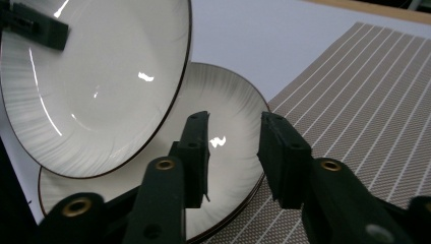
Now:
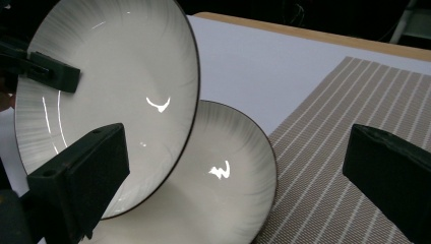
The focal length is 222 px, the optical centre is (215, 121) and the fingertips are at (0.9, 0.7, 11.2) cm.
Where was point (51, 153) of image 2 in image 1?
[40, 113]
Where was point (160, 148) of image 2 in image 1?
[150, 108]
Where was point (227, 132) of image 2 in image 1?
[224, 97]
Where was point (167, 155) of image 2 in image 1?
[156, 113]
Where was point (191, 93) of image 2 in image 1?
[182, 48]
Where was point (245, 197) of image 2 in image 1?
[239, 161]
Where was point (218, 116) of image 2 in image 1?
[215, 79]
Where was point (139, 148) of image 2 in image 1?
[130, 109]
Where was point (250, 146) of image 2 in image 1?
[247, 111]
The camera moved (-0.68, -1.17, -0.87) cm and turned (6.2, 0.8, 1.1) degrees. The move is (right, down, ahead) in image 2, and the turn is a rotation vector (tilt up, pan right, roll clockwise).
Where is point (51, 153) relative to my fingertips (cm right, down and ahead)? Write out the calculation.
In image 1: (40, 113)
Lens distortion: small
With the camera's turn undone = (40, 113) rotated by (-6.2, -0.8, -1.1) degrees = (35, 141)
Disparity in x = 35 - 51 = -16 px
Pixels from centre = 35 - 215 = -180 px
Depth = (focal length · move right - pixels from centre · move ahead) / disparity = (222 · (-0.68) - (-180) · (-0.87)) / (-16) = (-150.96 - 156.6) / (-16) = -307.56 / (-16) = 19.2 cm
Right of the camera = (x - centre x) · depth / focal length = (51 - 215) · 19.2 / 222 = -14.2 cm
Down from the camera = (y - centre y) · depth / focal length = (153 - 121) · 19.2 / 222 = 2.8 cm
From the fingertips = (right, down, depth) - fingertips = (-14.2, 2.8, 19.2) - (0.9, 0.7, 11.2) = (-15.1, 2.1, 8.0) cm
Is that point where the fingertips would close? no
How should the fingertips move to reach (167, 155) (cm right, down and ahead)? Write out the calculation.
In image 1: (156, 113)
Lens distortion: small
With the camera's turn undone = (156, 113) rotated by (-6.2, -0.8, -1.1) degrees = (153, 138)
Disparity in y = 138 - 155 = -17 px
Pixels from centre = 138 - 121 = 17 px
Depth = (focal length · move down - pixels from centre · move ahead) / disparity = (222 · (-1.17) - 17 · (-0.87)) / (-17) = (-259.74 - (-14.79)) / (-17) = -244.95 / (-17) = 14.4 cm
Right of the camera = (x - centre x) · depth / focal length = (167 - 215) · 14.4 / 222 = -3.1 cm
Down from the camera = (y - centre y) · depth / focal length = (155 - 121) · 14.4 / 222 = 2.2 cm
From the fingertips = (right, down, depth) - fingertips = (-3.1, 2.2, 14.4) - (0.9, 0.7, 11.2) = (-4.0, 1.5, 3.2) cm
Is that point where the fingertips would close? no
